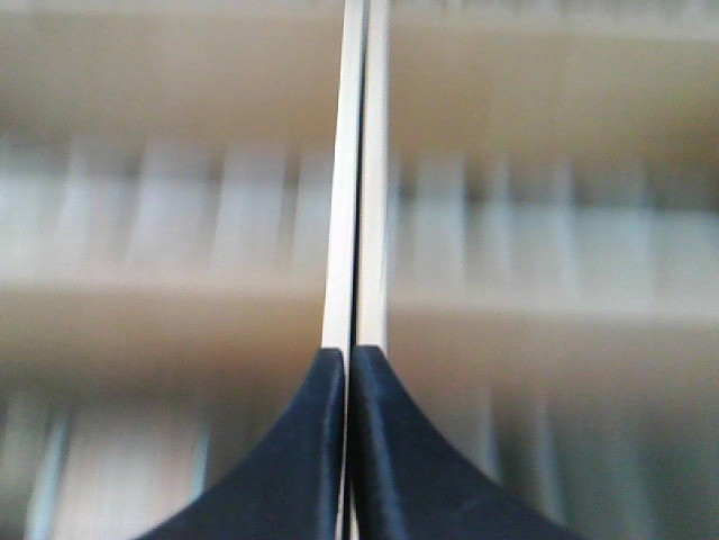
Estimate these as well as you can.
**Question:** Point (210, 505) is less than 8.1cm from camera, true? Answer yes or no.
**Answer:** yes

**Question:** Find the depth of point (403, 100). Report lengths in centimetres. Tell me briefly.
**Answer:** Point (403, 100) lies at roughly 60.6cm from the camera.

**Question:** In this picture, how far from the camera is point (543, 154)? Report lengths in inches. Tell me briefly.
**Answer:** The depth of point (543, 154) is 26.2in.

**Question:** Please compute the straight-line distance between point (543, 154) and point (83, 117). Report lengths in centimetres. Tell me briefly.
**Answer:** The vector from point (543, 154) to point (83, 117) has a length of 54.1cm.

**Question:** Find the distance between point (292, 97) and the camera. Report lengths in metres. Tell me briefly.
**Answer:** The distance from the camera to point (292, 97) is 0.618m.

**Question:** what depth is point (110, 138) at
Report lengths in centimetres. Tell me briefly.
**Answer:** The camera is separated from point (110, 138) by 67.8cm.

